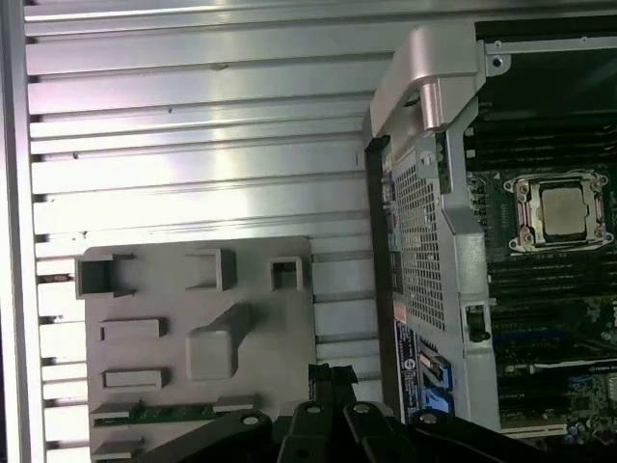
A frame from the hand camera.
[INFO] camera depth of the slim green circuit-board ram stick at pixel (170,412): 35.0 cm
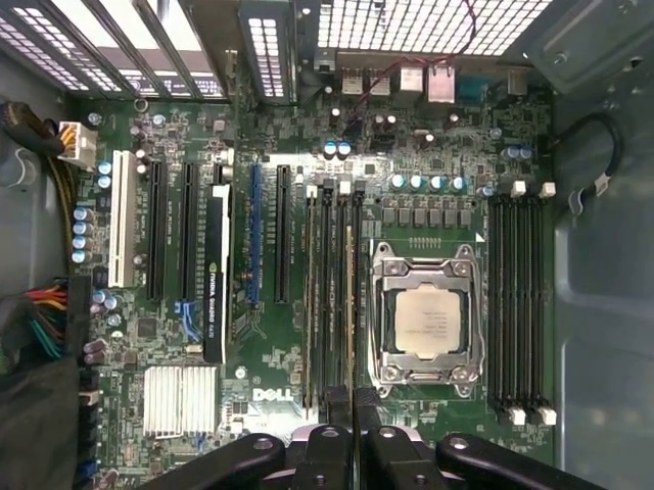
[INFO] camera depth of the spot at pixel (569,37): 20.2 cm
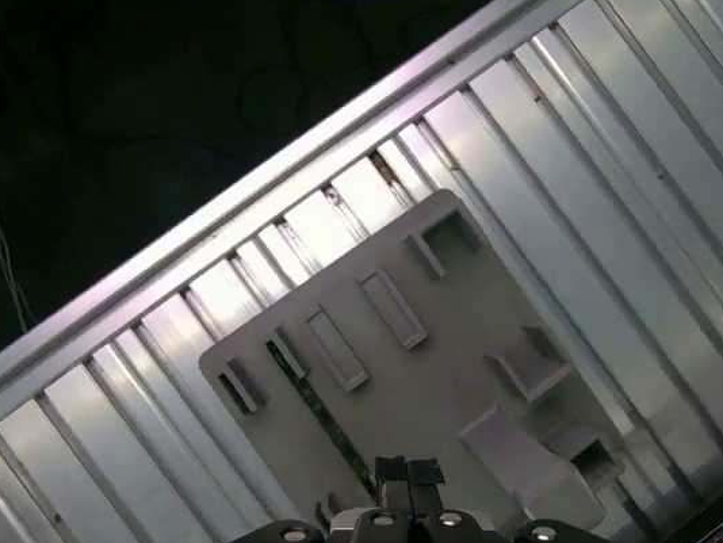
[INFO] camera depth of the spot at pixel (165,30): 120.3 cm
